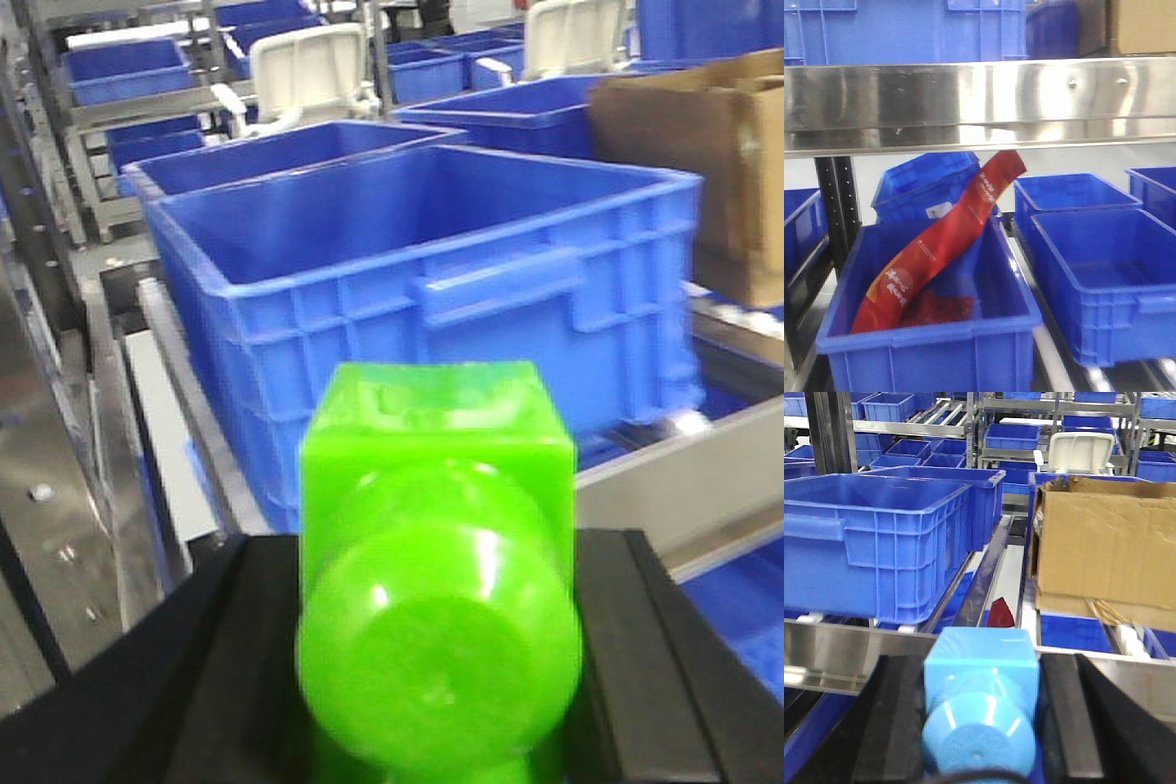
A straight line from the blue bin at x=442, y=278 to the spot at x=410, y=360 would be 0.055 m long.
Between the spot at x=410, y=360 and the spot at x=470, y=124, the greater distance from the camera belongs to the spot at x=470, y=124.
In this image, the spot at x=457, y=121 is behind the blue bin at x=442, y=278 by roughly 0.680 m.
